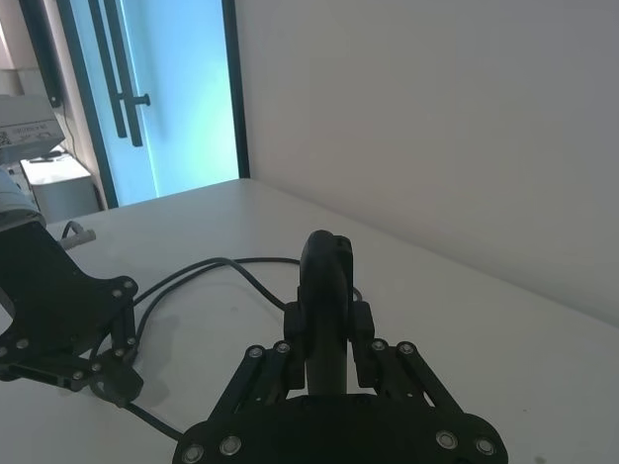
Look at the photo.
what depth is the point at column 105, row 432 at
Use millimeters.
262 millimeters
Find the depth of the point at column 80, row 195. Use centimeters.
153.3 centimeters
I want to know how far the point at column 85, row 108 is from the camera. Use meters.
1.328 meters
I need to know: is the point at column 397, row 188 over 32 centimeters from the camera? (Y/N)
Y
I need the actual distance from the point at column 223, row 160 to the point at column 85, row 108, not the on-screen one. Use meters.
0.838 meters
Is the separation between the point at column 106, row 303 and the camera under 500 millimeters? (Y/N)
Y
